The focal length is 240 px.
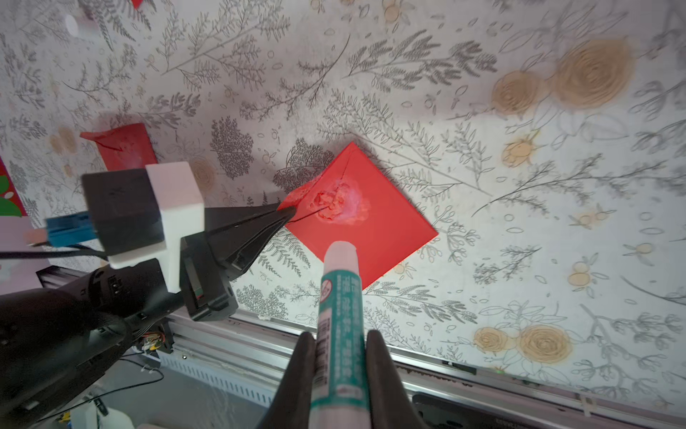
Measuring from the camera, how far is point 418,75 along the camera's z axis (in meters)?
0.178

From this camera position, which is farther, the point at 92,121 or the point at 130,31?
the point at 92,121

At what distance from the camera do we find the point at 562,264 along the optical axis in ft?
0.611

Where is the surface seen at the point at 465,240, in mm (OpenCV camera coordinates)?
(107, 23, 202)

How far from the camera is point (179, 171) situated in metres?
0.143

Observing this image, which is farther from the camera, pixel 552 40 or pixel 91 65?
pixel 91 65

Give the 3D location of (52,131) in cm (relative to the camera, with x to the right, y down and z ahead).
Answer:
(-38.1, -9.8, 32.0)

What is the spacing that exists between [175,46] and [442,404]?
427 mm

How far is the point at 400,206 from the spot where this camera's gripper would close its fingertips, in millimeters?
138

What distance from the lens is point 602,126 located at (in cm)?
15.8

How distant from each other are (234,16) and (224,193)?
6.11 inches

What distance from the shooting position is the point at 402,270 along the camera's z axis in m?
0.226

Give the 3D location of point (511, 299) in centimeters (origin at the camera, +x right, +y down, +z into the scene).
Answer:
(14.7, 7.0, 20.4)

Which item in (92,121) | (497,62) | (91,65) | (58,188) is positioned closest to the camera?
(497,62)

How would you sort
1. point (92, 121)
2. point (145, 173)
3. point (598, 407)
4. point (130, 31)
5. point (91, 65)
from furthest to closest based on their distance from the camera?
point (92, 121)
point (91, 65)
point (130, 31)
point (598, 407)
point (145, 173)

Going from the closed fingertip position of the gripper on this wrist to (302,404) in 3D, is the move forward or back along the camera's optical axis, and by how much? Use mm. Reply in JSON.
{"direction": "back", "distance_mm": 29}

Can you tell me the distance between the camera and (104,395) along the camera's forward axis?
19.24 inches

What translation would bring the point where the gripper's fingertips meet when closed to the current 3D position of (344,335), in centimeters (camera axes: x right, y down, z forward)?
(0.2, -1.1, -1.2)

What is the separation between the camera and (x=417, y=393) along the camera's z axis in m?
0.255

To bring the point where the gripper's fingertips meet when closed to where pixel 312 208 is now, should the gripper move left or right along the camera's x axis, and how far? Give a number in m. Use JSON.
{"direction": "left", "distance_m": 0.026}

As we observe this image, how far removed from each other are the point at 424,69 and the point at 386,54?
0.030 m

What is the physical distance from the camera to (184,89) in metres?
0.242

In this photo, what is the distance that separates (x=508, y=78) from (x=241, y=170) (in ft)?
0.782

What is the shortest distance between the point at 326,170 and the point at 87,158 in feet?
1.102

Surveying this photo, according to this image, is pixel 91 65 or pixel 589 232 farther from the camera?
pixel 91 65

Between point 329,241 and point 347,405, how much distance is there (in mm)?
177

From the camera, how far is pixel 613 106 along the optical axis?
15.4 cm
